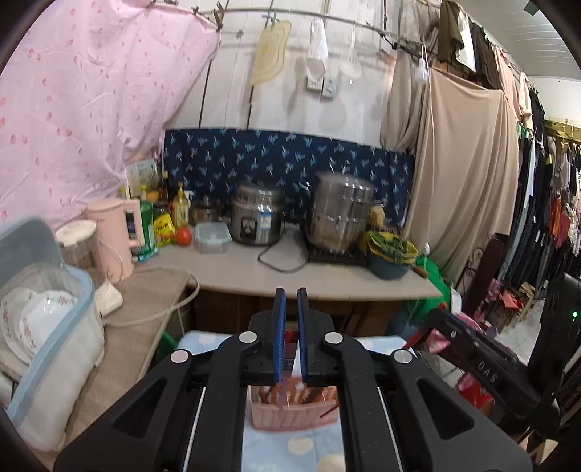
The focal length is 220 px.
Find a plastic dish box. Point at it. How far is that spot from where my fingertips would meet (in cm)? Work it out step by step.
Where the fingertips would meet: at (290, 293), depth: about 13.1 cm
Plastic dish box: at (212, 236), depth: about 89.1 cm
Forward = object depth - fingertip depth = 89.1 - 13.1 = 76.0 cm
Right of the fingertips: about -32.6 cm
Down from the fingertips: about -3.0 cm
Total distance = sqrt(forward^2 + right^2 + down^2) = sqrt(76.0^2 + (-32.6)^2 + (-3.0)^2) = 82.8 cm
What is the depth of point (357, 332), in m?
1.040
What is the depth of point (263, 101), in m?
1.102
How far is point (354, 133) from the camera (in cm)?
122.2
